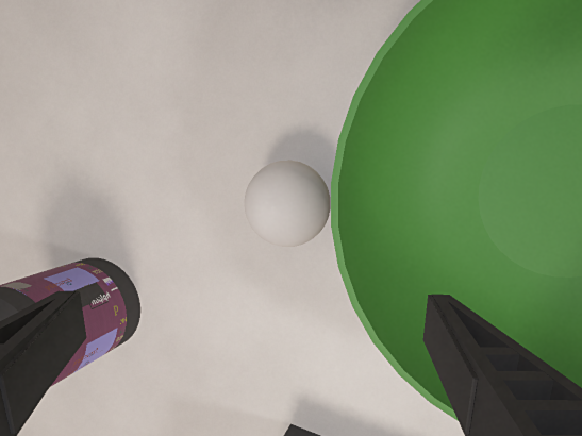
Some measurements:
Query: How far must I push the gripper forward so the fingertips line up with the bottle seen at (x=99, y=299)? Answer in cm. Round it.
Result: Still 15 centimetres.
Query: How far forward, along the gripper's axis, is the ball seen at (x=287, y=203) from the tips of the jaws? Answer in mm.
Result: Roughly 116 millimetres ahead of the tips.
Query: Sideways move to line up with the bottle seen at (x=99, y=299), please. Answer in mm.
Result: 99 millimetres left to line up with the bottle seen at (x=99, y=299).
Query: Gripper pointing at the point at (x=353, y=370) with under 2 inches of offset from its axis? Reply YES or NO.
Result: NO
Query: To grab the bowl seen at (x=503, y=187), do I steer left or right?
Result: Right, no doubt.
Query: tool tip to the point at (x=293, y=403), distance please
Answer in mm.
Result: It's 191 millimetres.
